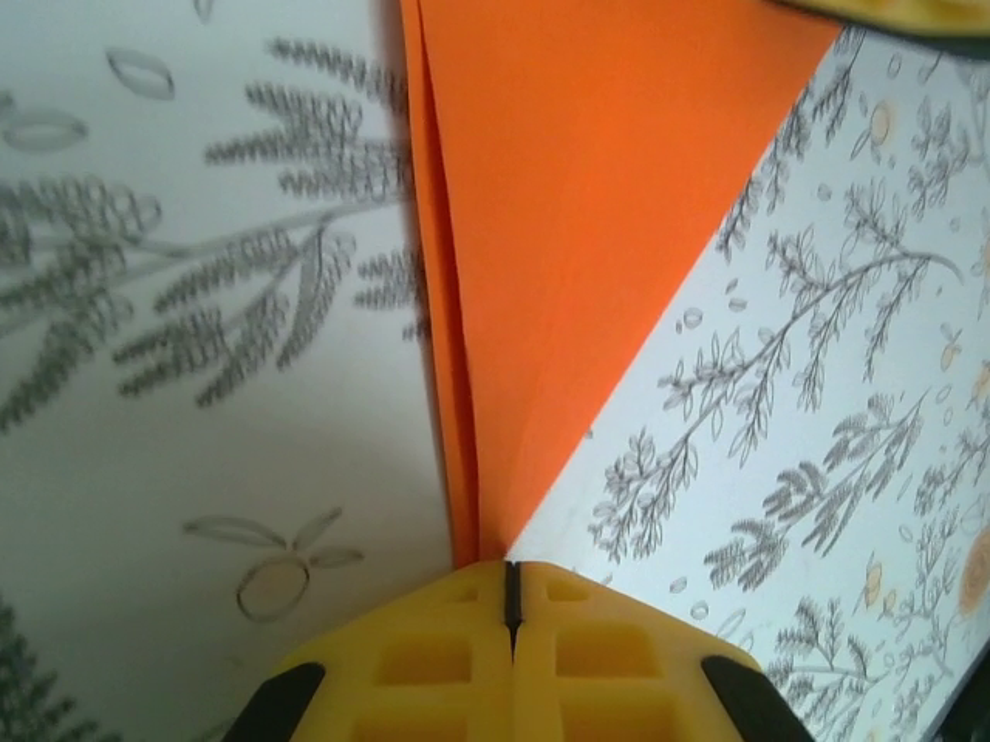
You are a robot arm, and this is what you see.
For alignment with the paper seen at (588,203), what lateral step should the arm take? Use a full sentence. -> The side offset from the fingertips to the paper seen at (588,203) works out to 0.012 m to the right.
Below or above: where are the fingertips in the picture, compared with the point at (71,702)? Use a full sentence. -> The fingertips appear above the point at (71,702) in the picture.
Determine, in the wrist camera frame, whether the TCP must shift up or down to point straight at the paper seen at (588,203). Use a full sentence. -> In my own camera frame, to point at the paper seen at (588,203) I have to go up.
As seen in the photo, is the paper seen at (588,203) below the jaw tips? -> No.
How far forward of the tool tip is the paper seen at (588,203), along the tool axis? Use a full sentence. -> The approach depth from the fingertips to the paper seen at (588,203) is about 0.024 m.
